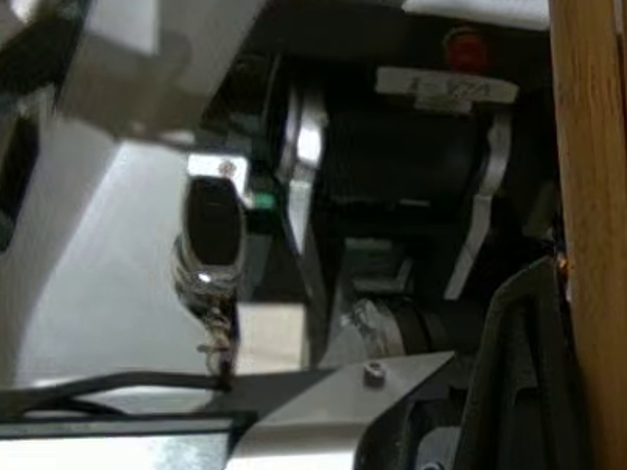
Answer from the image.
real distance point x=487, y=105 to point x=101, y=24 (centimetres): 24.9
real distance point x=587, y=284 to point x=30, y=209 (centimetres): 68.0
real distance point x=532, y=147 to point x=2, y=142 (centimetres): 37.0
